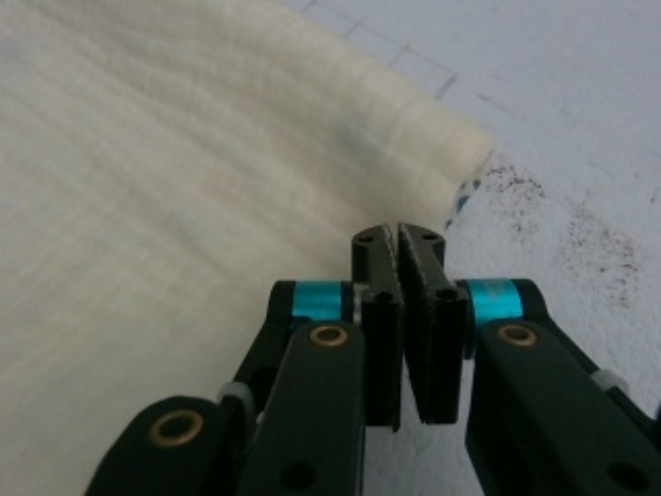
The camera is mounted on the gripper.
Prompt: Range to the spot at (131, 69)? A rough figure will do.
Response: Seen from the camera, the spot at (131, 69) lies at a depth of 14 centimetres.

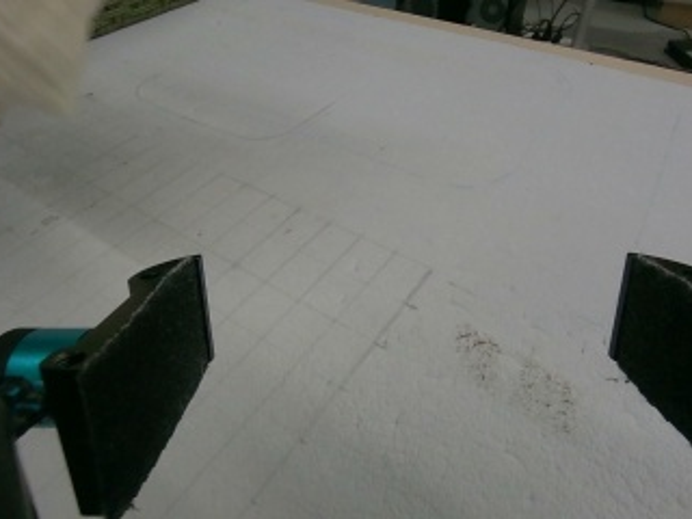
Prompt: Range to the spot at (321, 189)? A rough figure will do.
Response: Seen from the camera, the spot at (321, 189) lies at a depth of 26 centimetres.

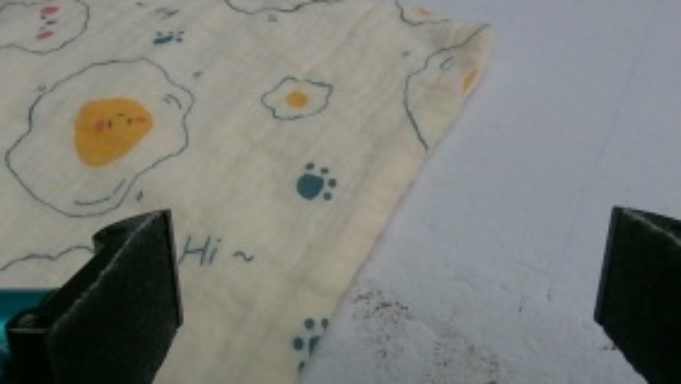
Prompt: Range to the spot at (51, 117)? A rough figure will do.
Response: Seen from the camera, the spot at (51, 117) lies at a depth of 22 centimetres.

